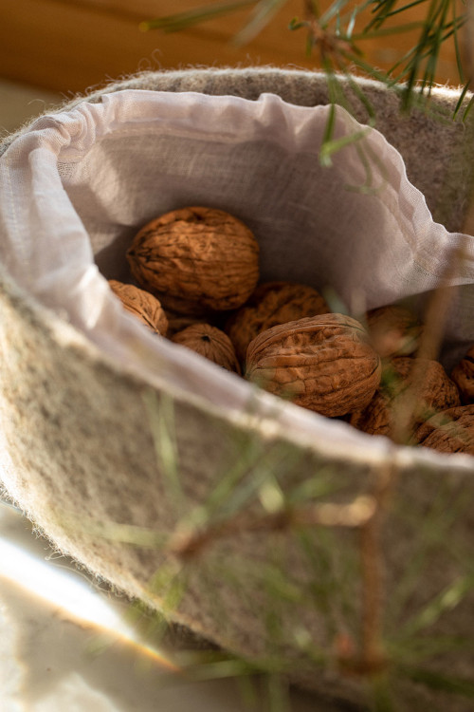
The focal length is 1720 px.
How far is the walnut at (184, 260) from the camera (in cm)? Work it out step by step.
Endpoints: (126, 259), (259, 259)
Real size ≈ 4.1 cm
Apparent size = 259 − 126 = 133 px
Distance from the camera = focal length × real size ÷ apparent size = 1720 × 4.1 ÷ 133 = 53.0 cm
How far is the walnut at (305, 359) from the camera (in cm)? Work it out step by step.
Endpoints: (245, 365), (380, 365)
Real size ≈ 3.9 cm
Apparent size = 380 − 245 = 135 px
Distance from the camera = focal length × real size ÷ apparent size = 1720 × 3.9 ÷ 135 = 49.7 cm
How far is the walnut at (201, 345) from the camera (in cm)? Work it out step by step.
Endpoints: (171, 337), (240, 373)
Real size ≈ 2.4 cm
Apparent size = √((240 − 171)² + (373 − 337)²) = 78 px
Distance from the camera = focal length × real size ÷ apparent size = 1720 × 2.4 ÷ 78 = 52.9 cm
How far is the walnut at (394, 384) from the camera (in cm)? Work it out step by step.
Endpoints: (368, 404), (460, 404)
Real size ≈ 2.7 cm
Apparent size = 460 − 368 = 92 px
Distance from the camera = focal length × real size ÷ apparent size = 1720 × 2.7 ÷ 92 = 50.5 cm
